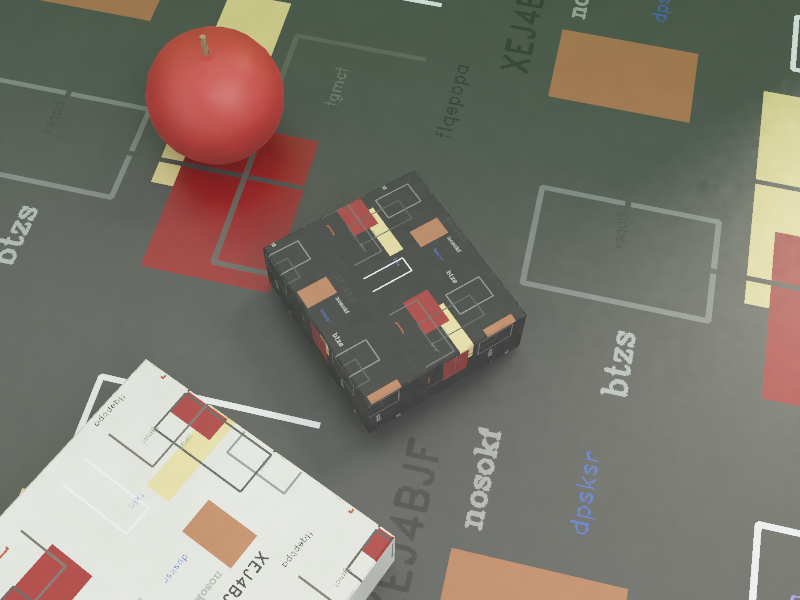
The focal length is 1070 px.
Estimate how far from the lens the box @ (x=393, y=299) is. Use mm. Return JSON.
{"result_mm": 427}
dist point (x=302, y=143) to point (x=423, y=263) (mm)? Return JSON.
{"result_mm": 103}
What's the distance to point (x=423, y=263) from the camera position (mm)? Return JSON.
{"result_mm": 435}
